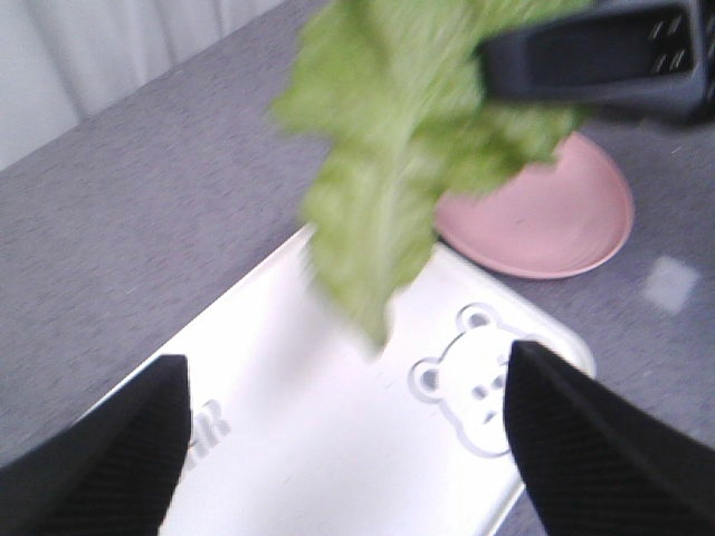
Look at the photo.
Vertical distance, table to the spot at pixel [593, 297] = 0.0 cm.
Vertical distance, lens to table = 42.0 cm.
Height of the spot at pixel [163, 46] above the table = 2.9 cm.
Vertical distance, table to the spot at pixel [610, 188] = 1.9 cm.
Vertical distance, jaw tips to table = 30.4 cm.
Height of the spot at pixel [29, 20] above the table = 12.6 cm.
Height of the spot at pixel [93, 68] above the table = 3.9 cm.
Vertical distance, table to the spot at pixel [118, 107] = 0.0 cm.
